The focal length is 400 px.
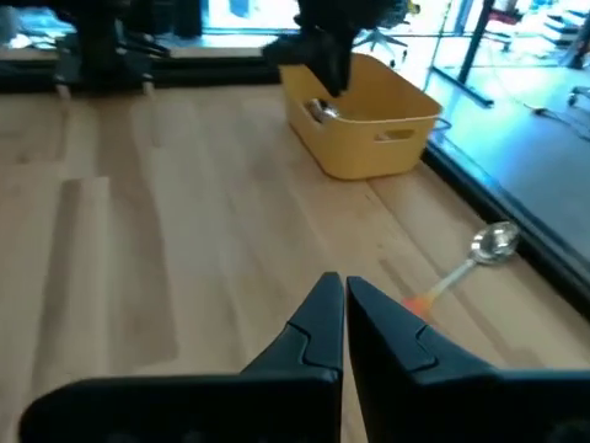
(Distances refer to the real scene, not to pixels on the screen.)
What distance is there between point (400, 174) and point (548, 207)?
1920 millimetres

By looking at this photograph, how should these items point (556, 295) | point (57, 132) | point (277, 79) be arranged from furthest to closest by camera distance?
point (277, 79), point (57, 132), point (556, 295)

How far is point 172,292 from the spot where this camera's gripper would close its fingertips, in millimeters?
235

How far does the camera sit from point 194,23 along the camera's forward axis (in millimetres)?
3249

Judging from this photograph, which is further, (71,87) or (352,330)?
(71,87)

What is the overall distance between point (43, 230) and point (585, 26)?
15.711ft

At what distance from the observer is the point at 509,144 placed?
247.7cm

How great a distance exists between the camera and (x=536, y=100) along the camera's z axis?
306.5 cm

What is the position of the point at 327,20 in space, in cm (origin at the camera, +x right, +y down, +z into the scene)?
(3.6, -21.7, 42.6)

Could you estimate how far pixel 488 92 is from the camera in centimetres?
314.6

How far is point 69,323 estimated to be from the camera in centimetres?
28.4

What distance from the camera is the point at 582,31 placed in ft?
11.95

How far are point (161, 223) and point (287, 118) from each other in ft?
0.86

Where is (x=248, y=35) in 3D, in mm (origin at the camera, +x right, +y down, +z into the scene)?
(-383, -1567, 3360)

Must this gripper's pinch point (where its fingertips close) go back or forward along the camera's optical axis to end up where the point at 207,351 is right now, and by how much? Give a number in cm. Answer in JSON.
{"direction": "forward", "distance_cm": 16.8}

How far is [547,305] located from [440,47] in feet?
12.59

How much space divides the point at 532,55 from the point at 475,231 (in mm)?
4272

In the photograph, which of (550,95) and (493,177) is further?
(550,95)

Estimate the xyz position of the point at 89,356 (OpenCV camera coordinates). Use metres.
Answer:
(-0.135, 0.089, 0.267)

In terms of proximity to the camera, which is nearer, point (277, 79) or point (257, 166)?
point (257, 166)

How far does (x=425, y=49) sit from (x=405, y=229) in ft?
12.12

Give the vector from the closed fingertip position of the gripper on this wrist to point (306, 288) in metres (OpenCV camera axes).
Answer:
(-0.006, 0.036, 0.218)

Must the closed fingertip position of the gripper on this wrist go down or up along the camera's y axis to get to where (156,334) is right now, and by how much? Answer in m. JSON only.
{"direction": "down", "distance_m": 0.060}

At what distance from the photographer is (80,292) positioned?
1.001ft

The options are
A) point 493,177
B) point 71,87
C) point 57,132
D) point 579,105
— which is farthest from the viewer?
point 579,105

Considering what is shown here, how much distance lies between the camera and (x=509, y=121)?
276.5 centimetres

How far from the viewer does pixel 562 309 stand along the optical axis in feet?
1.08
